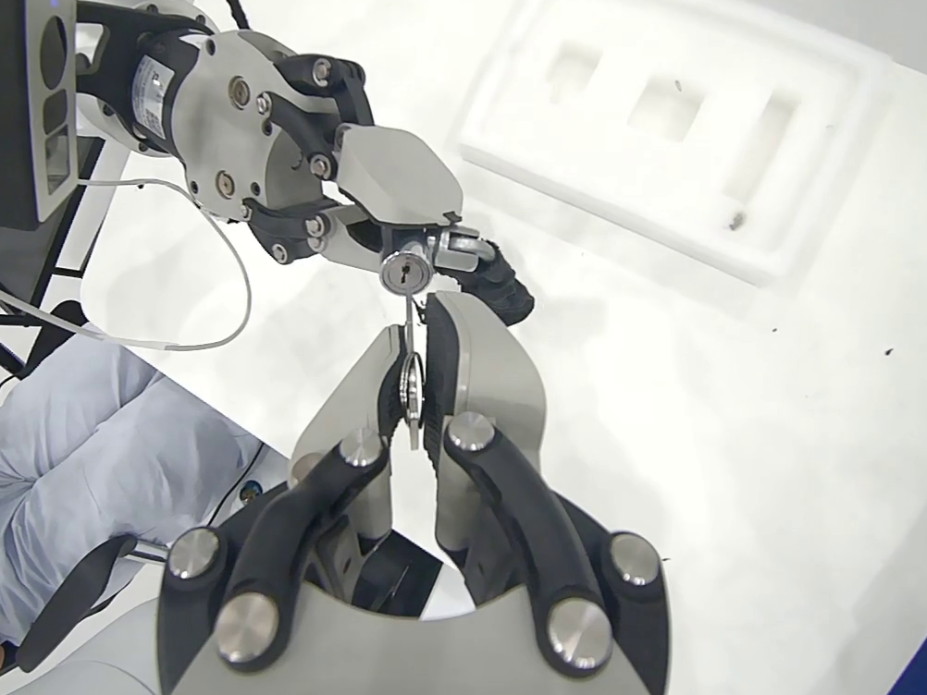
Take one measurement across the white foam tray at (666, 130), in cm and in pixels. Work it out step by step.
Actual size ≈ 31.7 cm
Edge pixels: (503, 33), (839, 177)
Size in pixels = √((839 - 503)² + (177 - 33)²) = 366 px
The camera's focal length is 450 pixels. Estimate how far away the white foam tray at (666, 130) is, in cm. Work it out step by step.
Distance from the camera = focal length × actual size / size in pixels = 450 × 31.7 / 366 = 39.0 cm
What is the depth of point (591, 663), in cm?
5.3
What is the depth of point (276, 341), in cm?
51.6
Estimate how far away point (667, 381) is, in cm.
40.3
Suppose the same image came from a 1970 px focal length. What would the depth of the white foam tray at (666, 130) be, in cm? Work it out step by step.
Distance from the camera = focal length × actual size / size in pixels = 1970 × 31.7 / 366 = 170.6 cm
